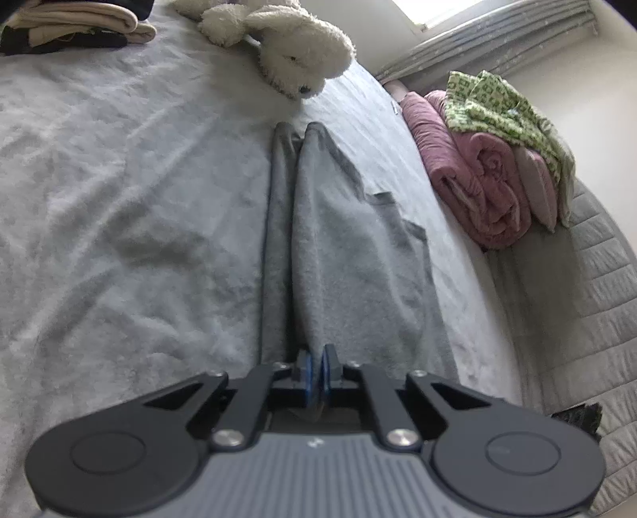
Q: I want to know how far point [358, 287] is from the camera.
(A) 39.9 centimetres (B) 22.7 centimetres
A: (B) 22.7 centimetres
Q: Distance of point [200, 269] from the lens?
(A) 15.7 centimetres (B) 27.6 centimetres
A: (A) 15.7 centimetres
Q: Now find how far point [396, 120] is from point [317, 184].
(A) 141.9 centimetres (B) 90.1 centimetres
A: (B) 90.1 centimetres
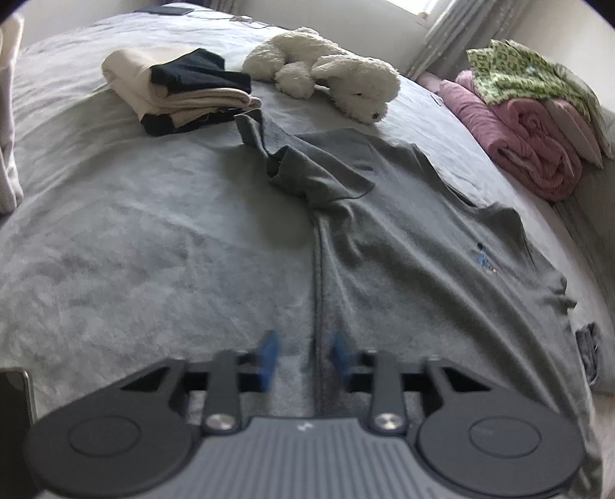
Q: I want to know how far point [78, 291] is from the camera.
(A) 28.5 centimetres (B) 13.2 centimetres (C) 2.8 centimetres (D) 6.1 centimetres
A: (B) 13.2 centimetres
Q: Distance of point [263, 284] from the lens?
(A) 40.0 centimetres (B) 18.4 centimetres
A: (B) 18.4 centimetres
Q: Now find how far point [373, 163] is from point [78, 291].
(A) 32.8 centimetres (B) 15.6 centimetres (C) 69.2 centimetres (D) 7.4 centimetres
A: (A) 32.8 centimetres
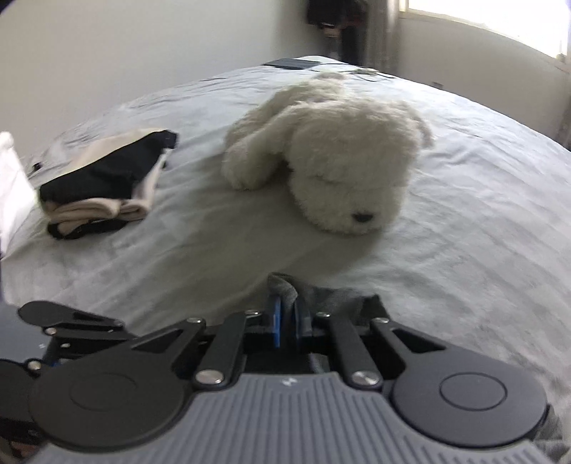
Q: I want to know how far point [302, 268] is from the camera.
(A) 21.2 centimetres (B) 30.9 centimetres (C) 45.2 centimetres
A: (A) 21.2 centimetres
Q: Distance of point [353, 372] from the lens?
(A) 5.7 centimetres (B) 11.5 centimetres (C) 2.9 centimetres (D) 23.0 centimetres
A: (A) 5.7 centimetres
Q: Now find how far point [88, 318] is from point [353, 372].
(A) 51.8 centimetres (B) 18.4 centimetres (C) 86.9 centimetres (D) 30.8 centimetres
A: (B) 18.4 centimetres
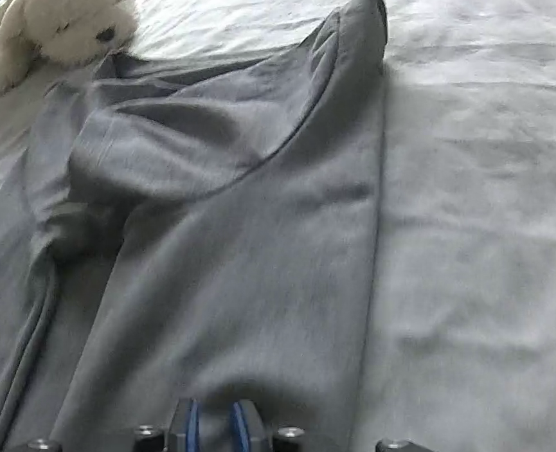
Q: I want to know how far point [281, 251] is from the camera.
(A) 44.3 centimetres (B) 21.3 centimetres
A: (B) 21.3 centimetres
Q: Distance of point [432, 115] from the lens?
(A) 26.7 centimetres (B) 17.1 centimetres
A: (A) 26.7 centimetres
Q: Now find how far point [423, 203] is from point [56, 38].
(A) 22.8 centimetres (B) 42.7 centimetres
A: (B) 42.7 centimetres
